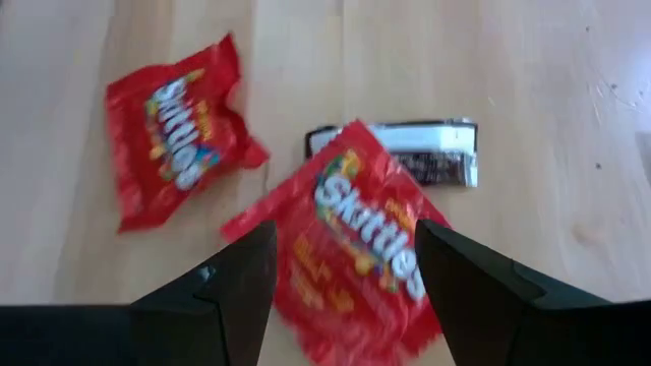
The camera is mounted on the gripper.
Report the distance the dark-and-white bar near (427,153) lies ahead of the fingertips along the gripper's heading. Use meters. 0.036 meters
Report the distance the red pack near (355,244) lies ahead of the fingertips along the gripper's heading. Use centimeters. 1.5 centimeters
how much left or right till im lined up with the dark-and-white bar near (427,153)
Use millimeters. right by 32 millimeters
